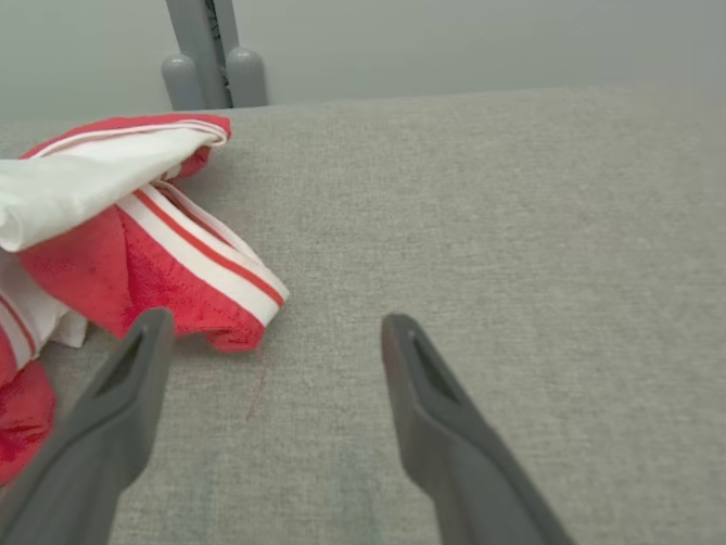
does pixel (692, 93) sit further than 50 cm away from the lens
nope
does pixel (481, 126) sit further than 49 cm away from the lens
nope
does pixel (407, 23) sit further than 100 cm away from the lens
nope
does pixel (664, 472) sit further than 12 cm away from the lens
yep
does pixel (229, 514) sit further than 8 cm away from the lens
yep
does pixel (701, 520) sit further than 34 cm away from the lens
nope
